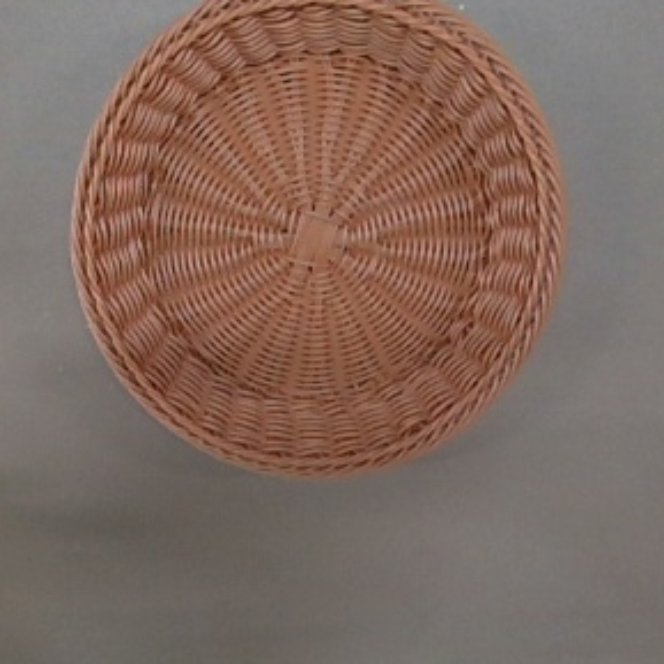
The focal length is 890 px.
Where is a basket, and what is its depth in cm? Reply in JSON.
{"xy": [320, 196], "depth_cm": 56.3}
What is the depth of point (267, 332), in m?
0.593
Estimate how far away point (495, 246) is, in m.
0.561
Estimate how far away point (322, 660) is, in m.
0.693
